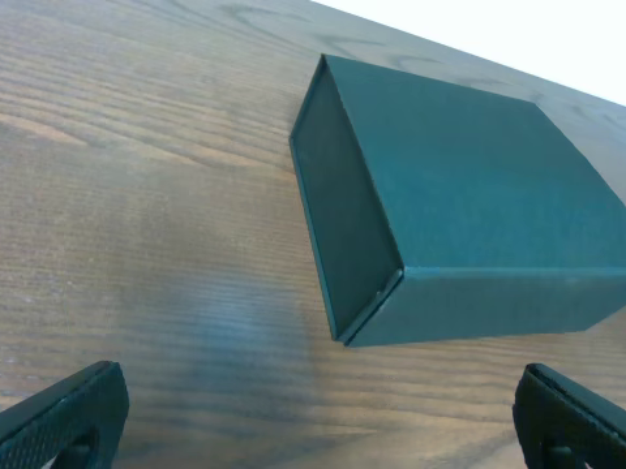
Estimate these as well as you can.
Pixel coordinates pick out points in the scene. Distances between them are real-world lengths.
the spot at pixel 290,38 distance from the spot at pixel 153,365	15.4 inches
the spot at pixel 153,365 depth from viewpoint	8.3 inches
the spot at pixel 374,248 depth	8.5 inches
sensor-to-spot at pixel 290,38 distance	18.6 inches
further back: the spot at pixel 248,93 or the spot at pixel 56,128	the spot at pixel 248,93
